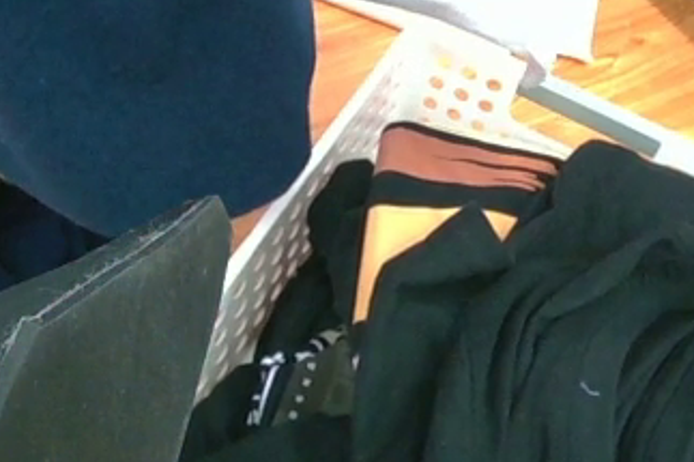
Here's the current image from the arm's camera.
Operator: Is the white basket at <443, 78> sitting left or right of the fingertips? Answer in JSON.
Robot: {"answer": "left"}
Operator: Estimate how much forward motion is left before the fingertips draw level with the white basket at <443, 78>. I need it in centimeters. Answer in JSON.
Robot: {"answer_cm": 22.9}
